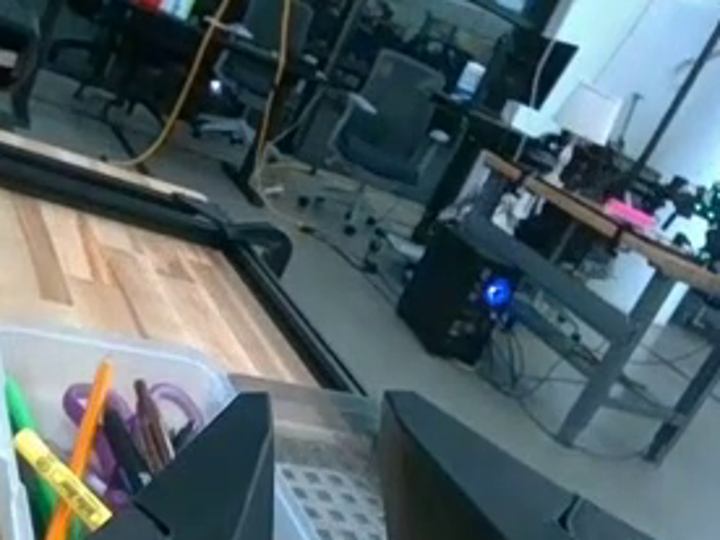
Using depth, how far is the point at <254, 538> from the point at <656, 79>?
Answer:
about 17.9 feet
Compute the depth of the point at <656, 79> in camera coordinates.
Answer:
about 16.8 feet
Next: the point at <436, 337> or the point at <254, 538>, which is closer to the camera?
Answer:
the point at <254, 538>
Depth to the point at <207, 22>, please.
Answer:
about 13.3 feet
